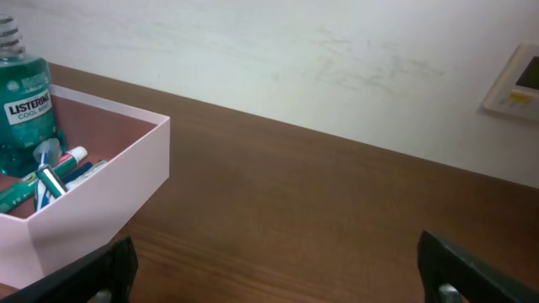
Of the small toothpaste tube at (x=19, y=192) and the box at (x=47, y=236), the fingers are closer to the box.
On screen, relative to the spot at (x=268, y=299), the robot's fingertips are higher.
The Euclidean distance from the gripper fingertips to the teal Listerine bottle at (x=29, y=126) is 0.352 m.
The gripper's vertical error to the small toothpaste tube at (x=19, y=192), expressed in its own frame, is 0.090 m down.
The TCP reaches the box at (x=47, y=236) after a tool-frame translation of 0.161 m left, 0.068 m down and 0.081 m forward.
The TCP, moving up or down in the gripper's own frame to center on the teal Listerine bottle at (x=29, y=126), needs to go 0.032 m down.
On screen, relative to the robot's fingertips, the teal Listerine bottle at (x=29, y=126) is higher.
